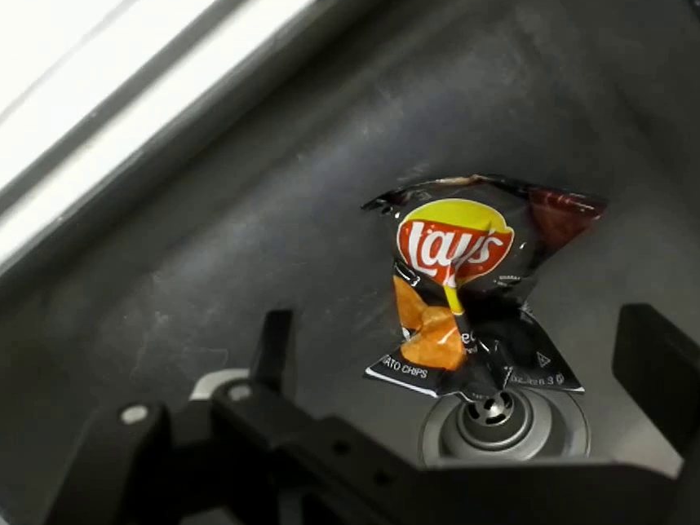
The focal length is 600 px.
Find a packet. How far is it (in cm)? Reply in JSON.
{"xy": [480, 225], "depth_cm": 29.1}
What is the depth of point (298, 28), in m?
0.21
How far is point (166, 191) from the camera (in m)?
0.35
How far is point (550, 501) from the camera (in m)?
0.09
